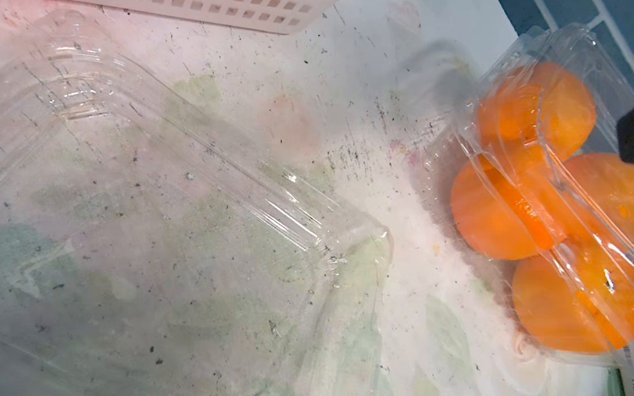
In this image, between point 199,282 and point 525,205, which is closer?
point 199,282

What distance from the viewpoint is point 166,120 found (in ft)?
0.672

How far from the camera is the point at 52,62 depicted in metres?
0.185

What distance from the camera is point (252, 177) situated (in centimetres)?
21.9

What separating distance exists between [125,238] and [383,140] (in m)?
0.184

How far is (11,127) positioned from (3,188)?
0.028 m

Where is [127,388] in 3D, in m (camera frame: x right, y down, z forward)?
(-0.083, 0.078, 0.153)

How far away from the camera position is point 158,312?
17.0 centimetres

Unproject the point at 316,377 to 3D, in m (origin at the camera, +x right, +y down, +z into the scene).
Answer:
(-0.001, 0.091, 0.197)

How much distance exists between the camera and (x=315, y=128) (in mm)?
255

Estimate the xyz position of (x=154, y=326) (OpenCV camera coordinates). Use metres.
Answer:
(-0.076, 0.057, 0.167)

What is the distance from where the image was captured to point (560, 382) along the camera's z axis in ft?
0.950

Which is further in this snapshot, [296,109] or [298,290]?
[296,109]

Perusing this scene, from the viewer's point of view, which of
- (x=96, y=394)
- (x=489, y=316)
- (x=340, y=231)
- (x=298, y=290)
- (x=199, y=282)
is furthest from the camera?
(x=489, y=316)

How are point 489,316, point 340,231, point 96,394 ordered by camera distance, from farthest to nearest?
1. point 489,316
2. point 340,231
3. point 96,394

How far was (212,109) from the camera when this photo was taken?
221 mm

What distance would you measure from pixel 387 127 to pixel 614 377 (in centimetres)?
26.7

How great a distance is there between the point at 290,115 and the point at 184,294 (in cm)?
12.6

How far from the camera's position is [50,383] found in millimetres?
140

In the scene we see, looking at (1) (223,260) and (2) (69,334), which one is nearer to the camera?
(2) (69,334)

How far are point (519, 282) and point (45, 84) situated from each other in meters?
0.312

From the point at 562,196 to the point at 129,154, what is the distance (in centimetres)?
23.9

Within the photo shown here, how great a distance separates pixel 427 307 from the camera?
0.250 m
